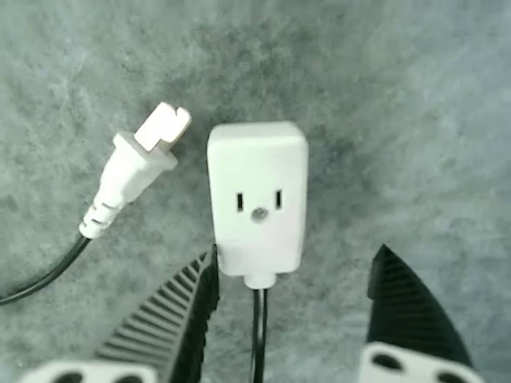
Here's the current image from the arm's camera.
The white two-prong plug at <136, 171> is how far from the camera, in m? Approximately 0.115 m.
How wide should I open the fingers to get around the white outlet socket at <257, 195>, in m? 0.028 m or so.
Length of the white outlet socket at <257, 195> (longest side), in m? 0.053 m, roughly.
